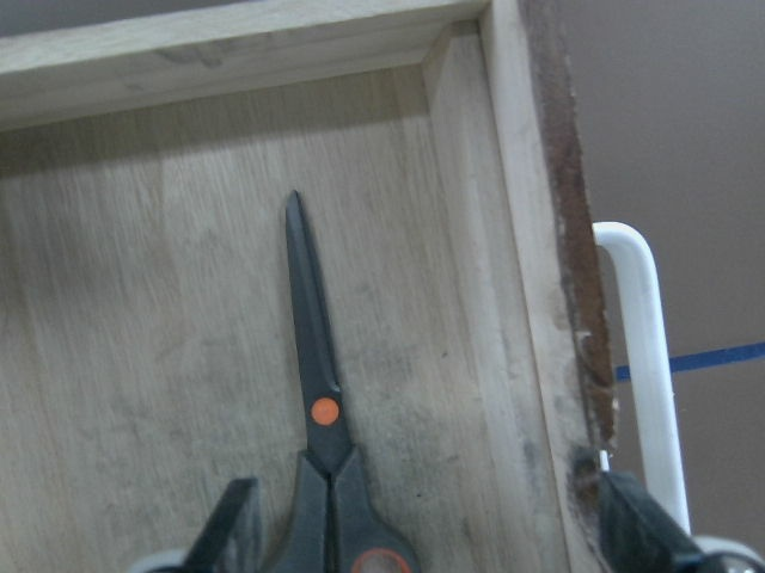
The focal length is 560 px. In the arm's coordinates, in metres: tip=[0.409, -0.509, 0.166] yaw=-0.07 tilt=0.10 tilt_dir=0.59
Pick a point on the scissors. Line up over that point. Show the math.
Scissors: at (336, 534)
Spot straight below the gripper: (406, 432)
Offset right in the picture ≈ -0.028 m
Offset up in the picture ≈ -0.034 m
Picture right, in the arm's axes = (cos(yaw), sin(yaw)) = (cos(-0.07), sin(-0.07)) = (0.998, -0.070)
Picture up, in the arm's axes = (-sin(yaw), cos(yaw)) = (0.070, 0.998)
Move = offset right × picture right + offset up × picture up = -0.028 × (0.998, -0.070) + (-0.034) × (0.070, 0.998) = (-0.030, -0.032) m
Target = tip + move = (0.409, -0.509) + (-0.030, -0.032) = (0.379, -0.541) m
Distance to move = √((-0.030)² + (-0.032)²) = 0.044 m
Lined up before the move (within 0.02 m)? 0.044 ≥ 0.02, so no
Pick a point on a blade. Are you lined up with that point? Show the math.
Blade: at (330, 444)
Spot straight below the gripper: (406, 432)
Offset right in the picture ≈ -0.029 m
Offset up in the picture ≈ -0.001 m
Picture right, in the arm's axes = (cos(yaw), sin(yaw)) = (cos(-0.07), sin(-0.07)) = (0.998, -0.070)
Picture up, in the arm's axes = (-sin(yaw), cos(yaw)) = (0.070, 0.998)
Move = offset right × picture right + offset up × picture up = -0.029 × (0.998, -0.070) + (-0.001) × (0.070, 0.998) = (-0.029, 0.001) m
Target = tip + move = (0.409, -0.509) + (-0.029, 0.001) = (0.380, -0.508) m
Distance to move = √((-0.029)² + 0.001²) = 0.029 m
Lined up (within 0.02 m)? 0.029 ≥ 0.02, so no
